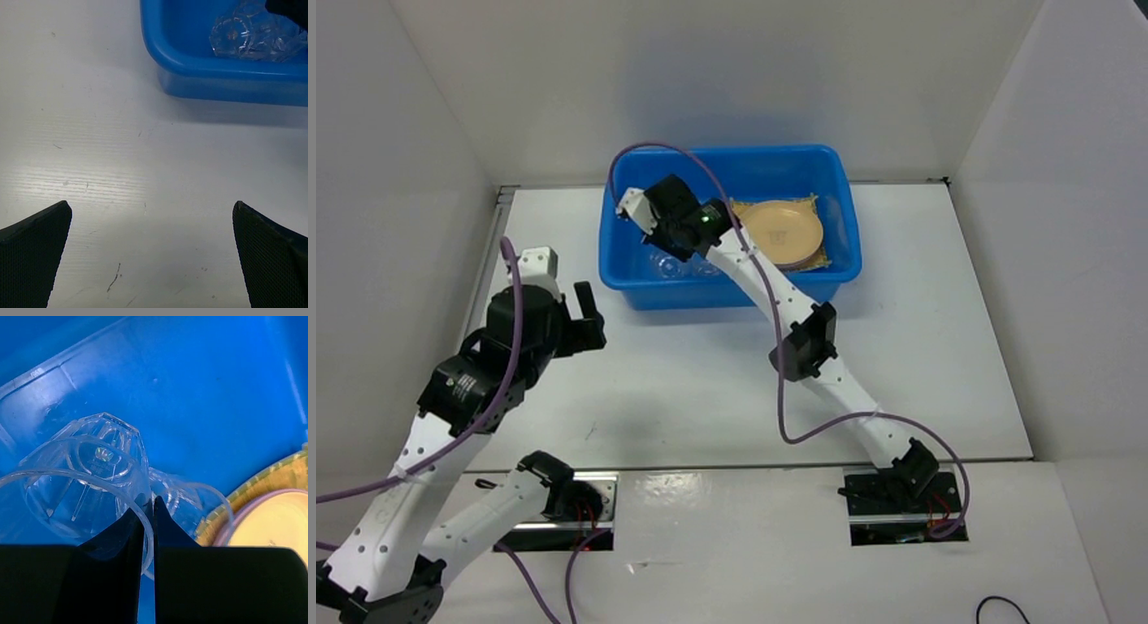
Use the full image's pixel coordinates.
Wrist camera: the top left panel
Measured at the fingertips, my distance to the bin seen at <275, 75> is 0.220 m.
